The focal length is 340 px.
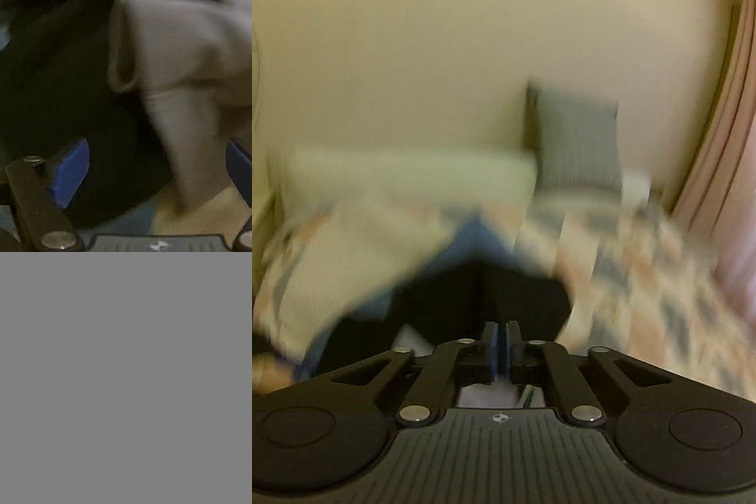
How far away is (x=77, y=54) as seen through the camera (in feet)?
0.89

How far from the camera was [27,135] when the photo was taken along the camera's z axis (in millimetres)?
241

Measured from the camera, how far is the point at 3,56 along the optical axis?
0.859 ft

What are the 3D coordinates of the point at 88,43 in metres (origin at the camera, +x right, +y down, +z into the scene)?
(-0.032, -0.068, 0.278)

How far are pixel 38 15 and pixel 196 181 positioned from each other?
0.21 meters

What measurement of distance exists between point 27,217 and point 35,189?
13mm

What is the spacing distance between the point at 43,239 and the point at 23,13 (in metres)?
0.29

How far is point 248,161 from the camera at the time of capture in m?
0.11

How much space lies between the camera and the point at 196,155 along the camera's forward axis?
0.24 meters

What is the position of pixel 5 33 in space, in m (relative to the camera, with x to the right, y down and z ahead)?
(-0.119, -0.085, 0.309)

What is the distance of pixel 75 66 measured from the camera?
26.4 cm

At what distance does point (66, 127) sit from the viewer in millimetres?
245

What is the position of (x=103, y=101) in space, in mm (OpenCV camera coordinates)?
(-17, -18, 254)

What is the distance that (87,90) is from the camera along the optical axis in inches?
10.07

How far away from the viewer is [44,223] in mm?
73
